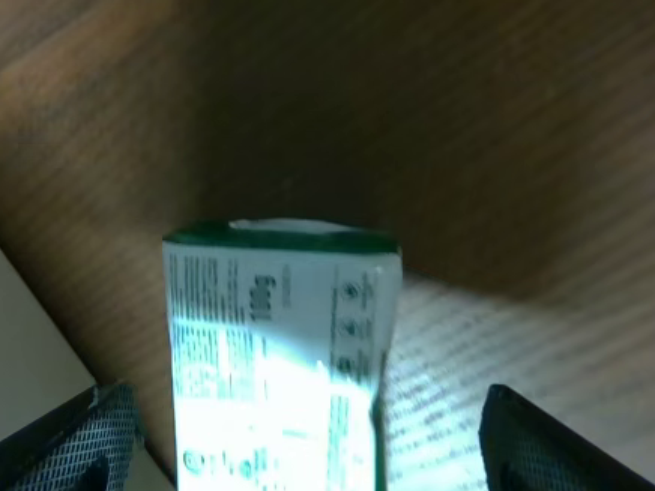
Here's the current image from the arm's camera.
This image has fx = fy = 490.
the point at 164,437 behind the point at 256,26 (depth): 26 millimeters.
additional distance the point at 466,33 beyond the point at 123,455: 32 millimeters.
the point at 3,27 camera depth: 138 millimeters.
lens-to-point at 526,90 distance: 123 millimeters.
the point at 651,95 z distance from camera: 120 millimeters.
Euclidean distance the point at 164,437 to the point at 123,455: 68 millimeters.
